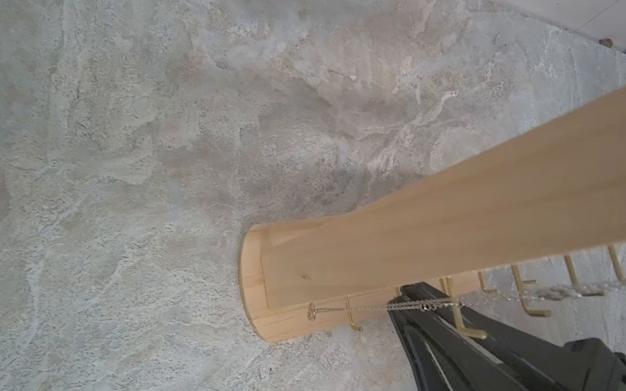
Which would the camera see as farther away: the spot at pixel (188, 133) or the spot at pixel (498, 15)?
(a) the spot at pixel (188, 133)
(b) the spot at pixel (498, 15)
(b) the spot at pixel (498, 15)
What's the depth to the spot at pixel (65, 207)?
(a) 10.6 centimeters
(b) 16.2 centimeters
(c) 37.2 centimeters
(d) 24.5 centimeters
(d) 24.5 centimeters
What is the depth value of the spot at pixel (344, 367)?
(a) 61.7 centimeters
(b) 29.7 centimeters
(b) 29.7 centimeters
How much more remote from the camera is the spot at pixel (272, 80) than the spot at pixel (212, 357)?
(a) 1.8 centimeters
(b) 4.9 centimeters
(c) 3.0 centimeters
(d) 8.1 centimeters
(d) 8.1 centimeters
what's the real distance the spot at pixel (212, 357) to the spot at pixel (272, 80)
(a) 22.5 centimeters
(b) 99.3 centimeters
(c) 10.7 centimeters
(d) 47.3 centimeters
(a) 22.5 centimeters
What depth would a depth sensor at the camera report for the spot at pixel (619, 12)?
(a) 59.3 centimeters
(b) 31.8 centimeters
(a) 59.3 centimeters
